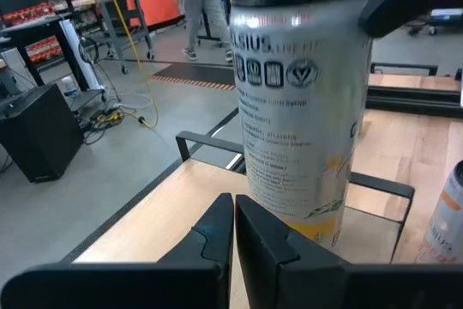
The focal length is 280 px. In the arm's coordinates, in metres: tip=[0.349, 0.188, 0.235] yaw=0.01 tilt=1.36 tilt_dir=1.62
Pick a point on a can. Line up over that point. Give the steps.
Can: pixel (450, 244)
Going straight down, the gripper lands: below the image
Gap right in the image ≈ 0.159 m
Gap up in the image ≈ 0.064 m
Image right, in the arm's axes = (cos(yaw), sin(yaw)) = (cos(0.01), sin(0.01)) = (1.000, 0.010)
Image up, in the arm's axes = (-sin(yaw), cos(yaw)) = (-0.010, 1.000)
Move = gap right * image right + gap up * image up = 0.159 * (1.000, 0.010) + 0.064 * (-0.010, 1.000) = (0.158, 0.066) m
New position = tip + move = (0.349, 0.188) + (0.158, 0.066) = (0.507, 0.254) m
Length of the move = sqrt(0.158^2 + 0.066^2) = 0.171 m
Lined up already (within 0.02 m)? 0.171 >= 0.02, so no
